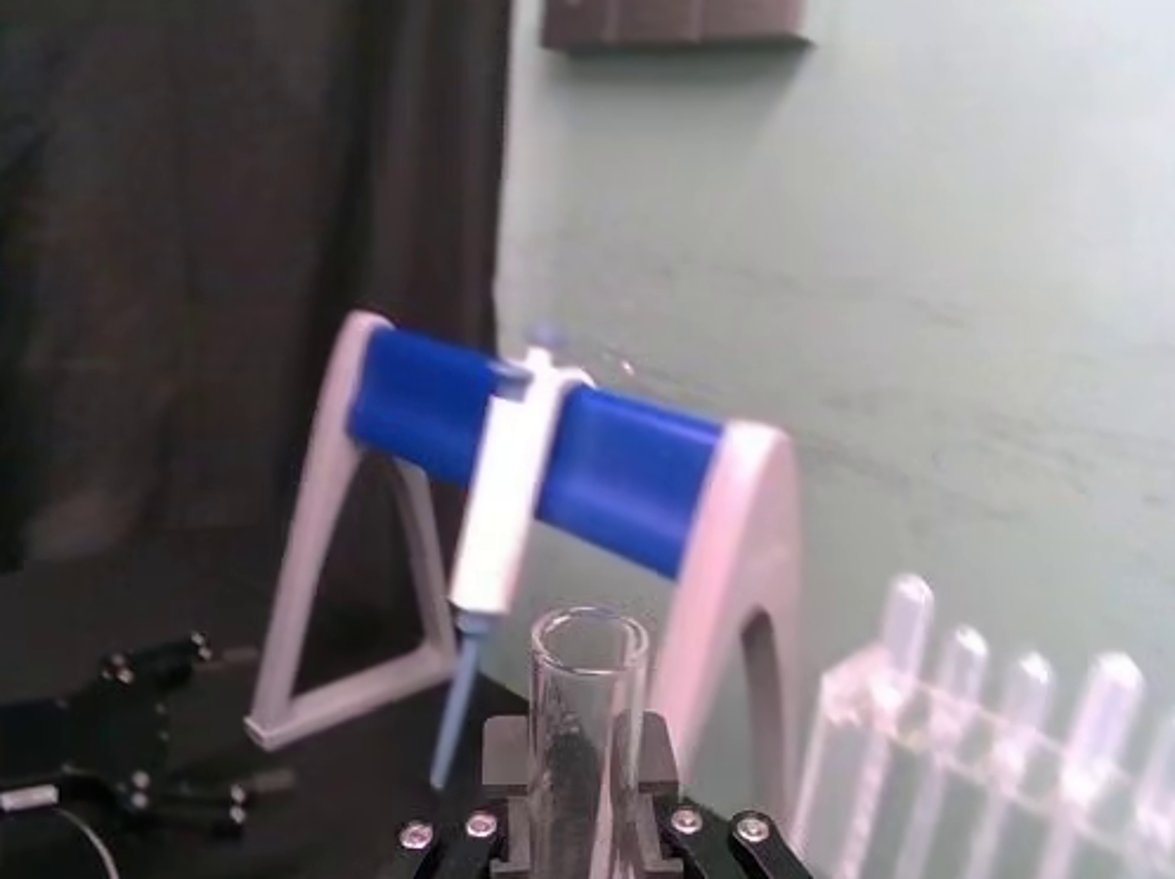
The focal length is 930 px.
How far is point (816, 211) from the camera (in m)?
0.755
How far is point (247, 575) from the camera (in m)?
0.830
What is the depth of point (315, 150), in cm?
84.9
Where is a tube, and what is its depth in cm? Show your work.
Pixel: (587, 650)
Opposite edges: (530, 770), (637, 773)
Apparent span = √((637 − 530)² + (773 − 770)²) = 107 px
Real span ≈ 1.6 cm
Distance = focal length × real span ÷ apparent span = 930 × 1.6 ÷ 107 = 13.9 cm
